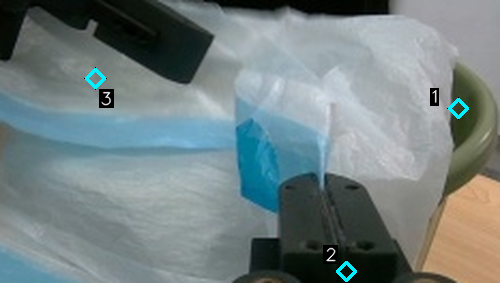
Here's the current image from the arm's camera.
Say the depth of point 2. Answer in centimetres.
7.4 centimeters
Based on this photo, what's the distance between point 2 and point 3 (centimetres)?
14.8 centimeters
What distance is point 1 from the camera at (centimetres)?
22.9 centimeters
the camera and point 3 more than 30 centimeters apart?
no
